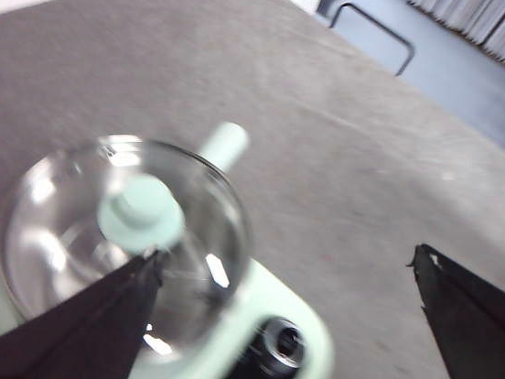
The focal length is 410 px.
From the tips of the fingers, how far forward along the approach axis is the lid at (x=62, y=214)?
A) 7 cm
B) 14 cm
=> B
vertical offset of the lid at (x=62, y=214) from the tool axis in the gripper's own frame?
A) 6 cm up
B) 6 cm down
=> B
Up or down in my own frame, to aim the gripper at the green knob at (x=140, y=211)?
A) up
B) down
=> B
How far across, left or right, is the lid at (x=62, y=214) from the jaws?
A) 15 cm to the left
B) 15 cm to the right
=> A
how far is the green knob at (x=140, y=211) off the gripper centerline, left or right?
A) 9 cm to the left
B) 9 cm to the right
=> A
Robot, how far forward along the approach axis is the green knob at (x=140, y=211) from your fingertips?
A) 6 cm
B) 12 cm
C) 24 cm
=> B
